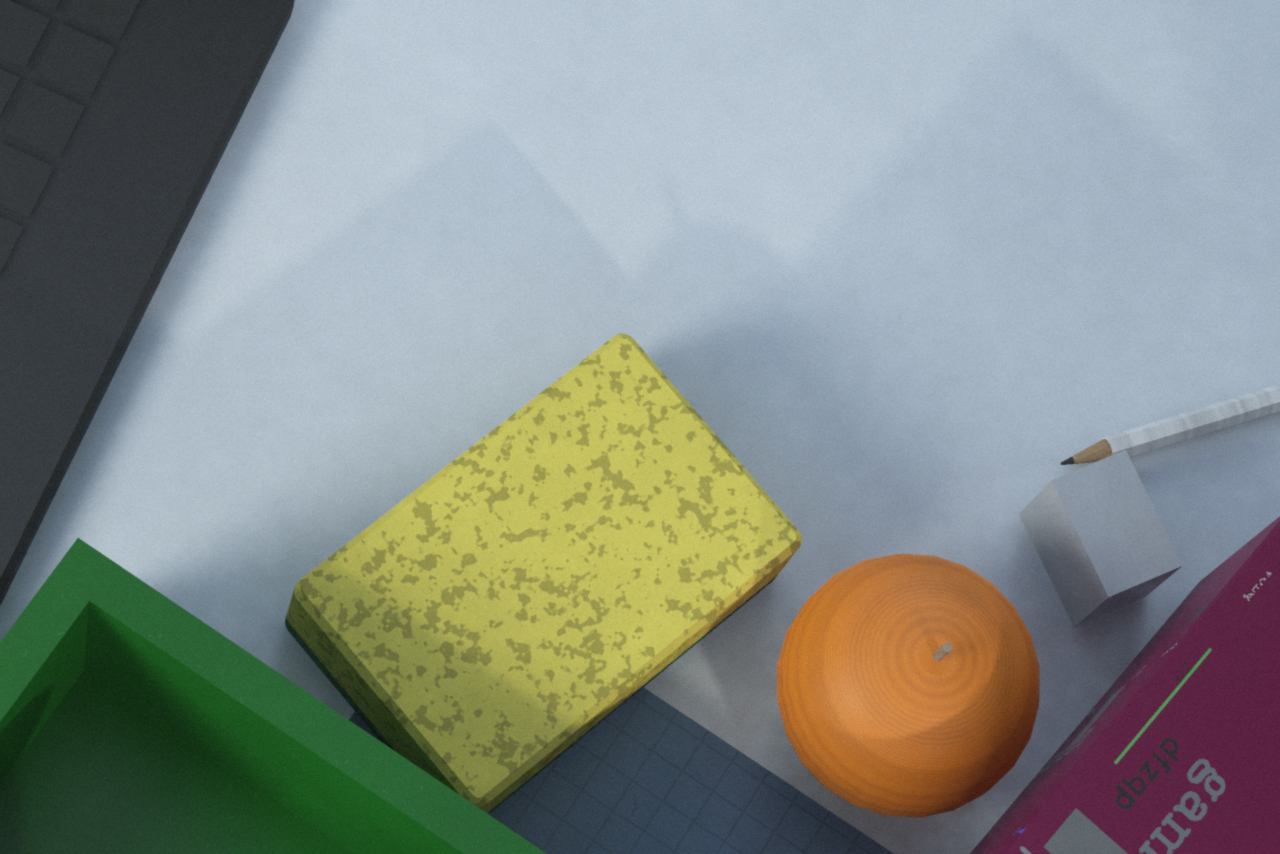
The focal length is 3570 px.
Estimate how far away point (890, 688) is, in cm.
89.1
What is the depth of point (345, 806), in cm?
87.6
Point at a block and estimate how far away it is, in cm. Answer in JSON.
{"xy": [1100, 538], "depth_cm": 94.3}
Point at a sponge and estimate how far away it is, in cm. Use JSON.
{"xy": [542, 577], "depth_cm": 91.1}
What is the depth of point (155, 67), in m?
0.96
